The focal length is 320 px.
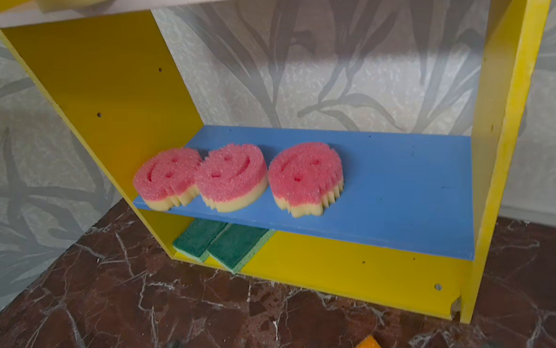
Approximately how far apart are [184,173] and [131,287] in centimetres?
25.4

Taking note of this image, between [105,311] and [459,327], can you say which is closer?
[459,327]

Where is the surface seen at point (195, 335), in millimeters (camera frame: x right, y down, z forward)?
(-120, 227, 506)

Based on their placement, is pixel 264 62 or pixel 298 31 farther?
pixel 264 62

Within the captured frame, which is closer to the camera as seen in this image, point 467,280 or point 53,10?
point 53,10

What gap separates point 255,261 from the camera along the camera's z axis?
0.56 metres

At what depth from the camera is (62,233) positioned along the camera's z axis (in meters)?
0.79

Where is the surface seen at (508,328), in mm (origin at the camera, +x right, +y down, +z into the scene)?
(300, 189, 373)

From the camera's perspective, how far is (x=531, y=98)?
396mm

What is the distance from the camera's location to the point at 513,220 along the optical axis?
47.1 centimetres

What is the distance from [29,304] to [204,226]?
1.106 feet

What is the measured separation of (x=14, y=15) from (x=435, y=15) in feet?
1.57

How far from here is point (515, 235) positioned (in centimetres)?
45.3

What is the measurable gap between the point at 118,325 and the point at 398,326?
0.44 meters

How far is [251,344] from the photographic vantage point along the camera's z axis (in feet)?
1.53

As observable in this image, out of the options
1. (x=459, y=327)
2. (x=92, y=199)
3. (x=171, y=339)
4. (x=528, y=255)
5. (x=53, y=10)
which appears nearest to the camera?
(x=53, y=10)

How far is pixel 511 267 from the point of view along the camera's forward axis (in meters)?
0.42

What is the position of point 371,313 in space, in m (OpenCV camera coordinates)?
(0.136, 0.189, 0.442)

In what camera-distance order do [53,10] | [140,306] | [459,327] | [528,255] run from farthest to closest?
[140,306], [528,255], [459,327], [53,10]

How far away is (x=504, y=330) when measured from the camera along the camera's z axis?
37.2cm

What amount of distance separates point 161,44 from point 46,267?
21.06 inches

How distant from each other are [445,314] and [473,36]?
1.162 ft

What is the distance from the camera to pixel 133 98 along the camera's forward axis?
526 millimetres
